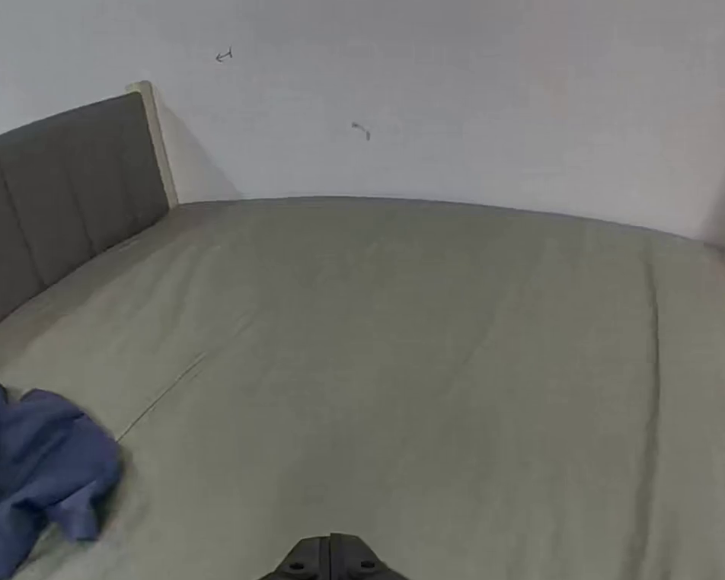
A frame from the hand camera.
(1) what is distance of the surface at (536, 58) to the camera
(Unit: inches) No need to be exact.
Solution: 31 in
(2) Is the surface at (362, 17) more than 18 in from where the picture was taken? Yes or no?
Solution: yes
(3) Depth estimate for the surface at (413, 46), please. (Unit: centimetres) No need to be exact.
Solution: 85 cm
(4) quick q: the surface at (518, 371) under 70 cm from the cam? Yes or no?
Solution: yes
